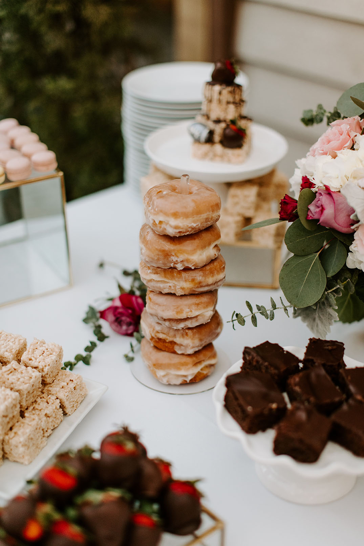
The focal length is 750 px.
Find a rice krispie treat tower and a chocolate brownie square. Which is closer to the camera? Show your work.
Rice krispie treat tower: at (222, 119), depth ≈ 112.5 cm
Chocolate brownie square: at (253, 400), depth ≈ 77.2 cm
Comparison: 77.2 < 112.5
Closer: chocolate brownie square
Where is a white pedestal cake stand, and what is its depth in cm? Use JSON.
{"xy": [213, 172], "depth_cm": 106.5}
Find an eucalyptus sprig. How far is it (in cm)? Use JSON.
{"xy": [260, 311], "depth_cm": 90.9}
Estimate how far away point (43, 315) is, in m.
1.08
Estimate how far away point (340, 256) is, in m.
0.88
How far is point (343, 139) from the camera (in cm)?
87.3
